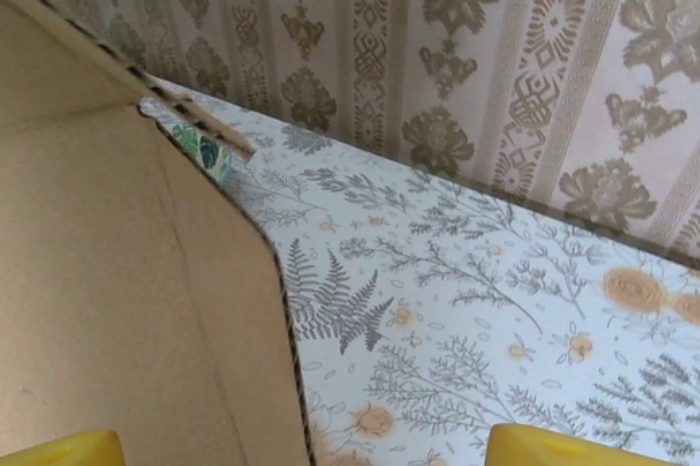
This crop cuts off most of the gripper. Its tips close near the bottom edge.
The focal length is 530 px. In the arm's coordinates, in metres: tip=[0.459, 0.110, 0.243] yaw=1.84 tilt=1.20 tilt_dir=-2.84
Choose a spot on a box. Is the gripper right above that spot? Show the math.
Box: pixel (66, 283)
Where the gripper would land: below the picture
Offset right in the picture: about -0.067 m
Offset up in the picture: about 0.057 m
Picture right, in the arm's axes = (cos(yaw), sin(yaw)) = (cos(1.84), sin(1.84)) = (-0.266, 0.964)
Picture up, in the arm's axes = (-sin(yaw), cos(yaw)) = (-0.964, -0.266)
Move = offset right * picture right + offset up * picture up = -0.067 * (-0.266, 0.964) + 0.057 * (-0.964, -0.266) = (-0.037, -0.080) m
Goal = tip + move = (0.459, 0.110) + (-0.037, -0.080) = (0.422, 0.030) m
Length of the move = sqrt((-0.037)^2 + (-0.080)^2) = 0.088 m
Lined up (within 0.02 m)? 0.088 >= 0.02, so no
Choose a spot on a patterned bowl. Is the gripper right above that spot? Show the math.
Patterned bowl: pixel (212, 155)
Where the gripper would land: below the picture
Offset right in the picture: about -0.087 m
Offset up in the picture: about 0.339 m
Picture right, in the arm's axes = (cos(yaw), sin(yaw)) = (cos(1.84), sin(1.84)) = (-0.266, 0.964)
Picture up, in the arm's axes = (-sin(yaw), cos(yaw)) = (-0.964, -0.266)
Move = offset right * picture right + offset up * picture up = -0.087 * (-0.266, 0.964) + 0.339 * (-0.964, -0.266) = (-0.304, -0.174) m
Goal = tip + move = (0.459, 0.110) + (-0.304, -0.174) = (0.155, -0.064) m
Length of the move = sqrt((-0.304)^2 + (-0.174)^2) = 0.350 m
Lined up (within 0.02 m)? 0.350 >= 0.02, so no
